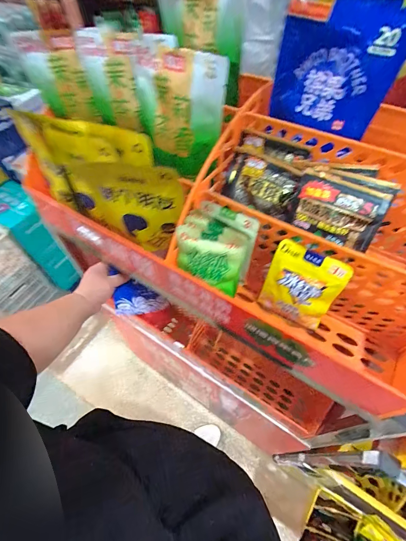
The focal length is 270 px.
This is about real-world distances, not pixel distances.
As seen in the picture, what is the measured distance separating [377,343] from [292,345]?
0.142 m

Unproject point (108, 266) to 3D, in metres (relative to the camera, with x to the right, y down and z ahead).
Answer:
(-0.198, -0.009, 0.559)

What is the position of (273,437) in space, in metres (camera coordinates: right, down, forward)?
(0.294, 0.693, 1.108)

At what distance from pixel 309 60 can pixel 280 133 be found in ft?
0.283

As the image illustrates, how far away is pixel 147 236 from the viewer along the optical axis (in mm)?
420

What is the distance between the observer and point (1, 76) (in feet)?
4.687

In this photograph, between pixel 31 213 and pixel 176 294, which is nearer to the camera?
pixel 176 294

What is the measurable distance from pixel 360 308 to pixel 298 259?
115 millimetres

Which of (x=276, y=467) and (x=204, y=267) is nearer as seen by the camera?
(x=204, y=267)

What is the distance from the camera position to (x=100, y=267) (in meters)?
0.559

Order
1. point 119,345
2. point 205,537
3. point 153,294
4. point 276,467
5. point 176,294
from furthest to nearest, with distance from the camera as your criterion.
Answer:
point 119,345 > point 276,467 > point 153,294 > point 176,294 > point 205,537

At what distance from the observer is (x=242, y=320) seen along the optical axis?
1.221ft

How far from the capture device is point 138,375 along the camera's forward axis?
4.378ft

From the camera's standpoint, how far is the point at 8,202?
3.857 ft

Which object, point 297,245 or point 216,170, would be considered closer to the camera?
point 297,245

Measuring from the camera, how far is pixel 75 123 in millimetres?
374

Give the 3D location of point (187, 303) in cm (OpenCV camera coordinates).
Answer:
(-2.6, 5.5, 44.7)

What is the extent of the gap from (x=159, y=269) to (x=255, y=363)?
47.4cm

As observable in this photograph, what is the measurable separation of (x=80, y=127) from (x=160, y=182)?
149 millimetres

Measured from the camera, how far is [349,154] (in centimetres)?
33.8

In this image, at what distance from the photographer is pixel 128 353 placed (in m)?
1.353

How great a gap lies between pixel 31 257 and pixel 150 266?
1.180 meters

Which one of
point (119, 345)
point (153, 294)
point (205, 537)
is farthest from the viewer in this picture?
point (119, 345)
